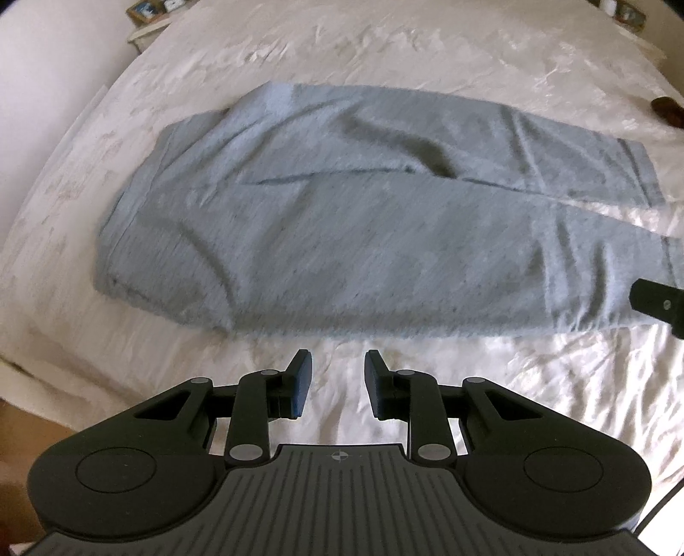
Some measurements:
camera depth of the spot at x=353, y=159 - 35.8 cm.
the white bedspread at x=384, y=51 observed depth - 45.2 cm.
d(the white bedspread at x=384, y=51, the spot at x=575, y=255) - 46.2 cm.
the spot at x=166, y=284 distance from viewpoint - 32.4 cm.
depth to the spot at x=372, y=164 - 35.2 cm.
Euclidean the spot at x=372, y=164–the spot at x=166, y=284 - 28.0 cm.
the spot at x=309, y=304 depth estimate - 30.0 cm.
